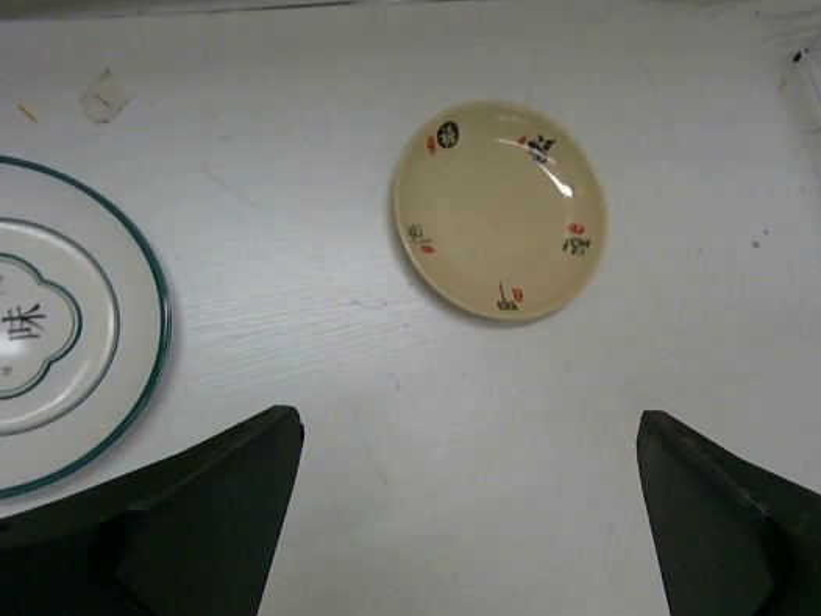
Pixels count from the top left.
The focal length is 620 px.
Q1. Check: the tan plate at <501, 211> lies to the left of the end effector? (yes/no)
A1. no

Q2. Relative to my gripper, is the white plate at <85, 300> on the left or the right?
A2. left

Q3. In the direction the fingers point, how far is the tan plate at <501, 211> ahead of the jaws (inches)?
A3. 10.3 inches

Q4. What's the depth of the white plate at <85, 300> in this frame (inches)?
A4. 13.3 inches

